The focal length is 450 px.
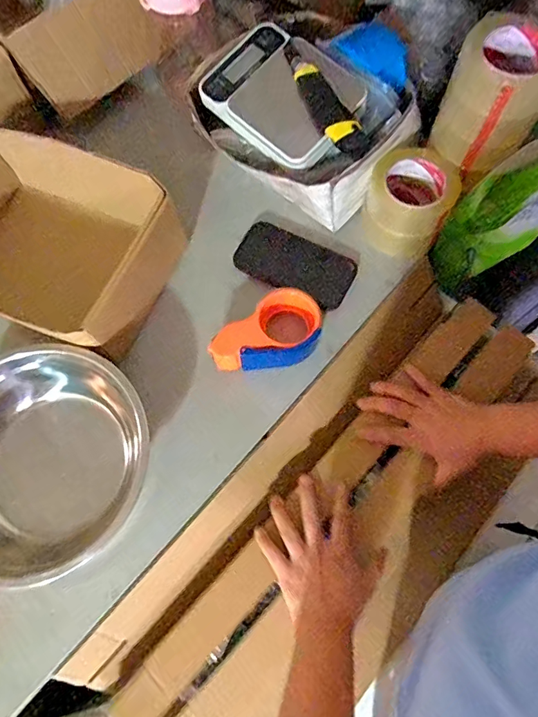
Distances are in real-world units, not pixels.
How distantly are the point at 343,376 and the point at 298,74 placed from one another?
40.5 centimetres

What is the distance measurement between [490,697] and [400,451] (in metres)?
0.329

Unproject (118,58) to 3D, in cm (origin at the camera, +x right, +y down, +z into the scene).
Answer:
(-23.8, -47.3, 71.4)

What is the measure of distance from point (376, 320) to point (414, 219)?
13.8cm

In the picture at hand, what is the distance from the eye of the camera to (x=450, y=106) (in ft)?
1.795

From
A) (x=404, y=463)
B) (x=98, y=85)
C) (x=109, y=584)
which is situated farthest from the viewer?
(x=98, y=85)

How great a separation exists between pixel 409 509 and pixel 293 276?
33.8 cm

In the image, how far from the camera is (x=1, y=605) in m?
0.499

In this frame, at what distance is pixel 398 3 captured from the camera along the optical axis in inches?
28.35

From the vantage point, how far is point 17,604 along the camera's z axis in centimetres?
49.9

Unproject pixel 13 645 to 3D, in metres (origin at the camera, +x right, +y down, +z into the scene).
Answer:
(-0.277, 0.312, 0.491)

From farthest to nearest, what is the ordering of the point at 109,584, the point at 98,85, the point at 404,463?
the point at 98,85
the point at 404,463
the point at 109,584

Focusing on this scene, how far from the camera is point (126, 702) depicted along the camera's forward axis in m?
0.510

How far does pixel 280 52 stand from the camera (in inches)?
24.10

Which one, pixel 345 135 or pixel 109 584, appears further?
pixel 345 135

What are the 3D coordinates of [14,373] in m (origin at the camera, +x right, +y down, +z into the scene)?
(-0.283, 0.017, 0.504)

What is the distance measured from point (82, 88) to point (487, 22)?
57.2cm

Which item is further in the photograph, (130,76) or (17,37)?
(130,76)

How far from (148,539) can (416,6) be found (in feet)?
2.881

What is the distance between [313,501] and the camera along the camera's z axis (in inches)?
21.20

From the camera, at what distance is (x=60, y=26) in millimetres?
672

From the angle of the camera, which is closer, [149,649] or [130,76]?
[149,649]

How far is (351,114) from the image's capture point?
58.1cm
